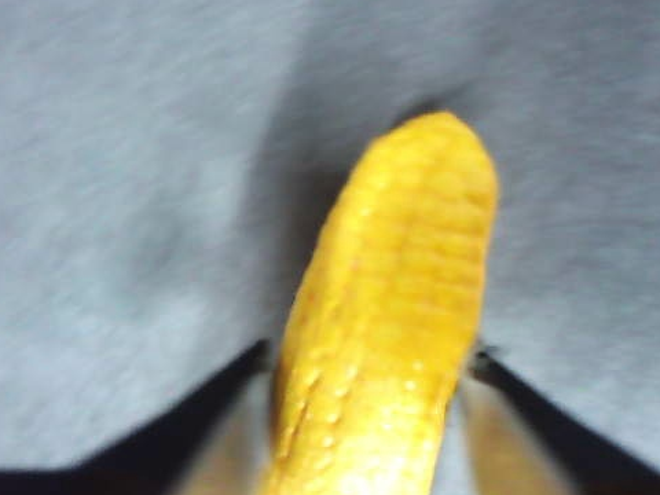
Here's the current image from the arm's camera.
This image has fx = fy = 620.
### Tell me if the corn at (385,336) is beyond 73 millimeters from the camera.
Yes.

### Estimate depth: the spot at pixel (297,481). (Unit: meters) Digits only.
0.115

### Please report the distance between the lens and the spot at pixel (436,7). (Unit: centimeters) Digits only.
13.7

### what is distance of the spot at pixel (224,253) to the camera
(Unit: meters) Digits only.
0.150

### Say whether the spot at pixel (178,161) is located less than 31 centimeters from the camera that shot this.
Yes.

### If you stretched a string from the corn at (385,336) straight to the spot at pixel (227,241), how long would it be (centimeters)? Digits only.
5.2

